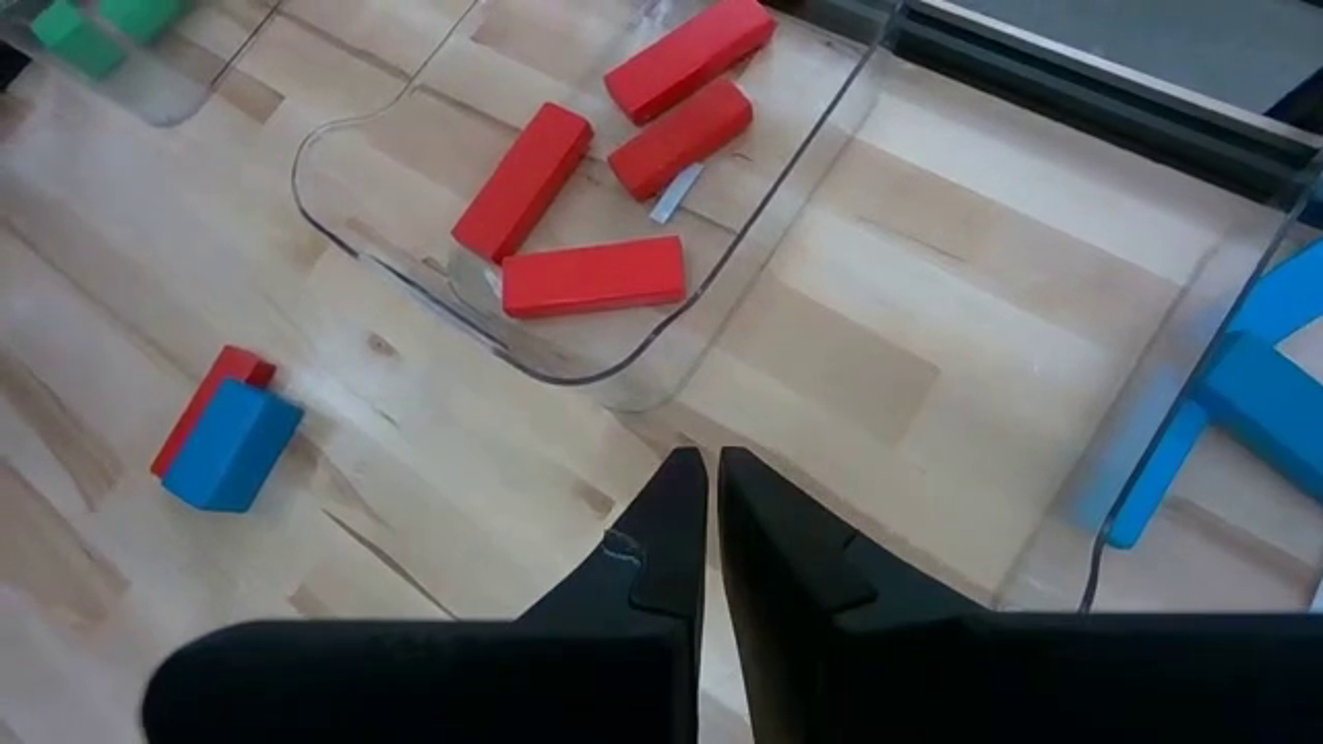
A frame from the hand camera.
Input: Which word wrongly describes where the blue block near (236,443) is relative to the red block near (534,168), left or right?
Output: Right.
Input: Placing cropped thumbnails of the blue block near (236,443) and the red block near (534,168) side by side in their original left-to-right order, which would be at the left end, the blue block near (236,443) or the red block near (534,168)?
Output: The blue block.
